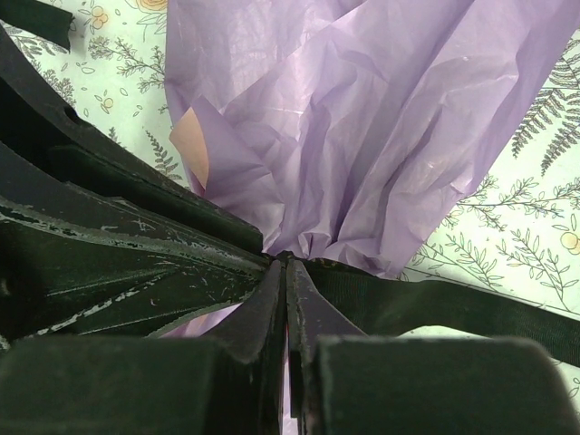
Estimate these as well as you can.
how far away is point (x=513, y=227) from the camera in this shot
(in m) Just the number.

0.226

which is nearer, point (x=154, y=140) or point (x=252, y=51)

point (x=252, y=51)

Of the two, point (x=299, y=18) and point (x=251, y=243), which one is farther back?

point (x=299, y=18)

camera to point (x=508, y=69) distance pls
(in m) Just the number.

0.172

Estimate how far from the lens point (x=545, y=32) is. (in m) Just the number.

0.185

